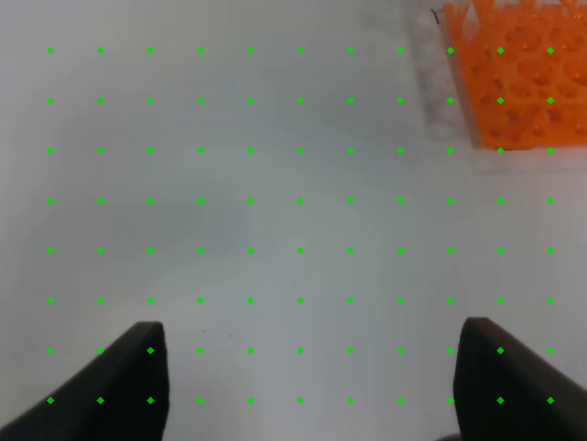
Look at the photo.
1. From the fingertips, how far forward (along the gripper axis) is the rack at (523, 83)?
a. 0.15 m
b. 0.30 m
b
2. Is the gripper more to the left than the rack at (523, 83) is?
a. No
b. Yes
b
